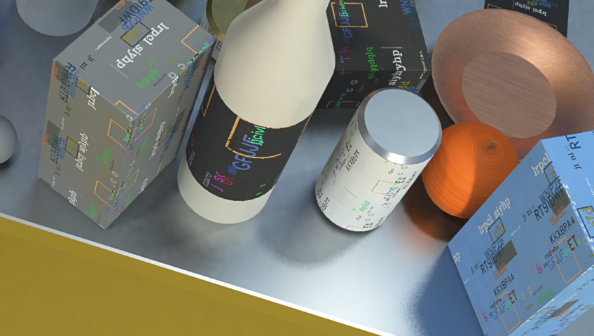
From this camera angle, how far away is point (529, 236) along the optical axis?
2.649ft

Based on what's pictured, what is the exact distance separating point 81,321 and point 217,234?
3.156 feet

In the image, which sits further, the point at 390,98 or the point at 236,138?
the point at 390,98

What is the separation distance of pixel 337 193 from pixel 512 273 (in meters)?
0.147

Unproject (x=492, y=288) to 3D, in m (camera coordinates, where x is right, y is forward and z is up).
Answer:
(0.152, 0.868, -0.094)

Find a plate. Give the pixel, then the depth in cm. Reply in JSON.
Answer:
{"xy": [513, 77], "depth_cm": 102.5}

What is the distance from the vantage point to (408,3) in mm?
961

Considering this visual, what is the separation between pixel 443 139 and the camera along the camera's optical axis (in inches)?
35.47

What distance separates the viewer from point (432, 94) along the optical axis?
39.20 inches

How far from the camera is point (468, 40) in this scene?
1.022 metres

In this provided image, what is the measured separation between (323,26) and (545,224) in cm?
22.2

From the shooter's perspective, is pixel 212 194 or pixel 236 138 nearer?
pixel 236 138

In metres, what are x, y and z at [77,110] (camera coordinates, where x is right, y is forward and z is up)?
(-0.147, 0.747, 0.038)

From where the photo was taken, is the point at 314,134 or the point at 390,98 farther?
the point at 314,134

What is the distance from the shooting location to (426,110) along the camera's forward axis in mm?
830

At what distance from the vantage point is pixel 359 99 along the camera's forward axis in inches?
37.57

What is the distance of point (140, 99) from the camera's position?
0.720 m

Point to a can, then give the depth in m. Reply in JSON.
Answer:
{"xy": [377, 158], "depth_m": 0.808}

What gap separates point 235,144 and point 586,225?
0.246 m
